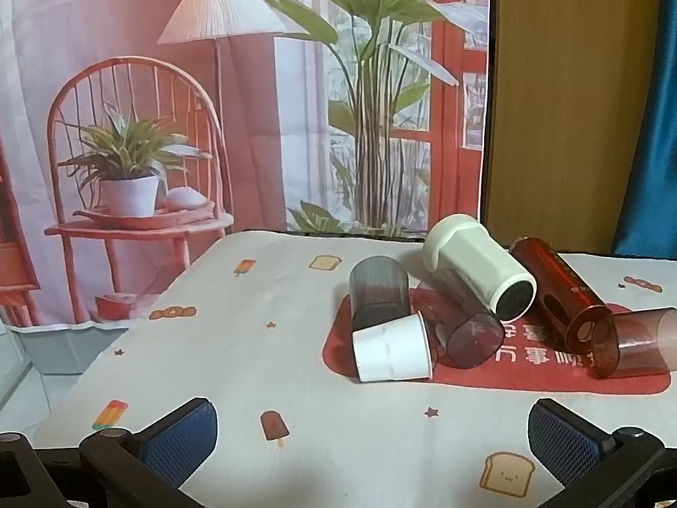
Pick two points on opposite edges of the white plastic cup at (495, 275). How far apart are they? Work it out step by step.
Physical size ≈ 14.9 cm
Endpoints: (430, 230), (532, 300)
Size in the image = √((532 - 430)² + (300 - 230)²) = 124 px
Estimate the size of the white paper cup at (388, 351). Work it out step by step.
Physical size ≈ 6.6 cm
Endpoints: (355, 358), (428, 344)
Size in the image = √((428 - 355)² + (358 - 344)²) = 74 px
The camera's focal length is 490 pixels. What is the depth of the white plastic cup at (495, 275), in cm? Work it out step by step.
Depth = focal length · physical size / size in the image = 490 · 14.9 / 124 = 58.9 cm
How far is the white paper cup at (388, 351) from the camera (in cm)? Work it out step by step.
Depth = focal length · physical size / size in the image = 490 · 6.6 / 74 = 43.7 cm
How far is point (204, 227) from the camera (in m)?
0.921
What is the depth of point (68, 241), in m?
0.922
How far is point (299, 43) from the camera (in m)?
0.758
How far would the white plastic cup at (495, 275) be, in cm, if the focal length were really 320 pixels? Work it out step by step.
Depth = focal length · physical size / size in the image = 320 · 14.9 / 124 = 38.5 cm
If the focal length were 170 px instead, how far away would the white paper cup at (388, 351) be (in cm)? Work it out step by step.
Depth = focal length · physical size / size in the image = 170 · 6.6 / 74 = 15.2 cm
